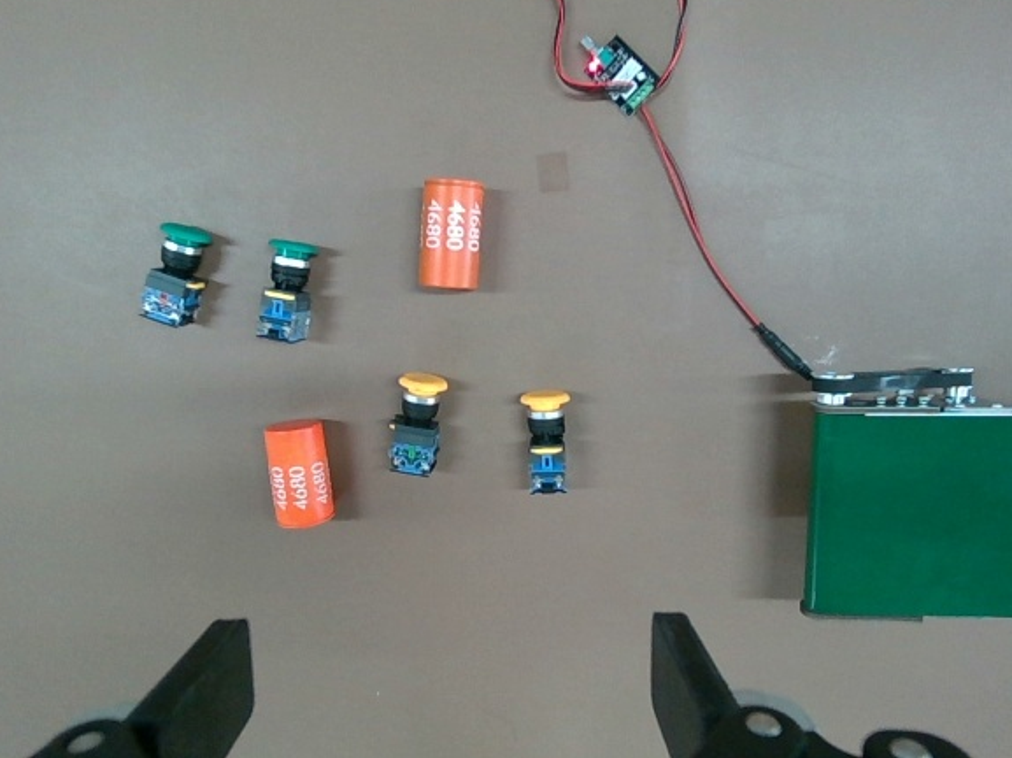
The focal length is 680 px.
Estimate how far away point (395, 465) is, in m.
0.546
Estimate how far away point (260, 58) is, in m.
0.533
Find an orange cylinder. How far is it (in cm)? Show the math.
Position in the image: (451, 204)
Edges: (448, 288), (454, 180)
Size in the image = sqrt((454 - 448)^2 + (288 - 180)^2) = 108 px
Real size: about 7.9 cm
Distance from the camera = focal length * real size / size in the image = 680 * 7.9 / 108 = 49.7 cm
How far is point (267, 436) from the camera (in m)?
0.538
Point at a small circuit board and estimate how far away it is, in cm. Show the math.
Position in the image: (616, 64)
Edges: (584, 38), (645, 98)
Size in the image = sqrt((645 - 584)^2 + (98 - 38)^2) = 86 px
Real size: about 6.5 cm
Distance from the camera = focal length * real size / size in the image = 680 * 6.5 / 86 = 51.4 cm
